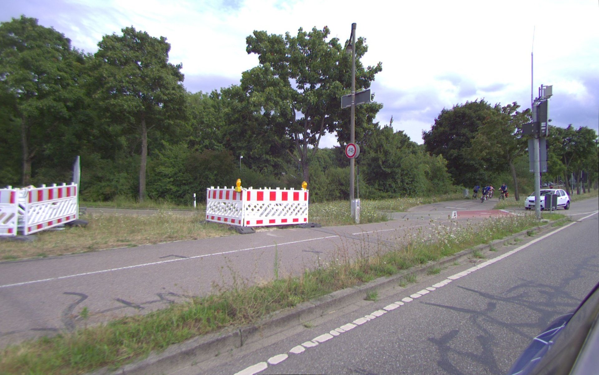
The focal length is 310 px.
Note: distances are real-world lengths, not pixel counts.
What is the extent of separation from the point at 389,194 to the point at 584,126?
35.5 metres

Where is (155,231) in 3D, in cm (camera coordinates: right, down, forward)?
(-356, 116, 788)

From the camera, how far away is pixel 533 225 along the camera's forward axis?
35.0 feet

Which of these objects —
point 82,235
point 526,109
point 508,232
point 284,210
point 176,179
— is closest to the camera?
point 82,235

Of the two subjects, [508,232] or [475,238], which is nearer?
[475,238]

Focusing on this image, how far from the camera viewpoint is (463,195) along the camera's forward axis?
32.9 metres

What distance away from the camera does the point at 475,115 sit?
127 ft

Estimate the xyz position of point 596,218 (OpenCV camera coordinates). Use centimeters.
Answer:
(1386, 154, 1428)

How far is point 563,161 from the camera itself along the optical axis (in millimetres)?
41796

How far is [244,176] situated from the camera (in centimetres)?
2341

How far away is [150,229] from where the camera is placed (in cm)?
835

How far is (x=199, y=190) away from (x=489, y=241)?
19637 millimetres

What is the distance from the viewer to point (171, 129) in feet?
78.8

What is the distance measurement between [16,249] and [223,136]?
1678cm

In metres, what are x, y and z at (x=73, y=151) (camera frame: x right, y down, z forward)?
(-18.75, -2.66, 26.10)

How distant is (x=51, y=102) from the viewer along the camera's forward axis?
75.5 ft

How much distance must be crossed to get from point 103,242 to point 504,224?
11.1m

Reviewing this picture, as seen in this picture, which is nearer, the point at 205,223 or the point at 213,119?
the point at 205,223

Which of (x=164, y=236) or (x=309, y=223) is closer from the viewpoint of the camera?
(x=164, y=236)

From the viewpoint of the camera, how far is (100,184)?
76.5 feet

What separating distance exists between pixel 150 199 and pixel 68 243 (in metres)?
15.3

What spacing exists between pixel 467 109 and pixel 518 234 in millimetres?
36074

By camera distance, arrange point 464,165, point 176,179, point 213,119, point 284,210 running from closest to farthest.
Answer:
point 284,210 → point 176,179 → point 213,119 → point 464,165
